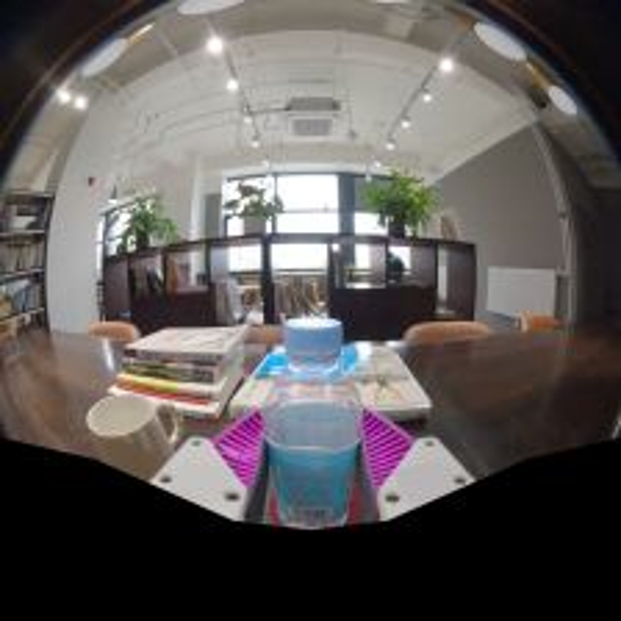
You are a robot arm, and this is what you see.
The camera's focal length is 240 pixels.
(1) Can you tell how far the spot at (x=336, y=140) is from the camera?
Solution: Around 3.10 m.
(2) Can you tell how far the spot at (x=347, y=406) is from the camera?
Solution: Around 0.12 m.
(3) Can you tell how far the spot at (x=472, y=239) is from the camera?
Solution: Around 3.43 m.
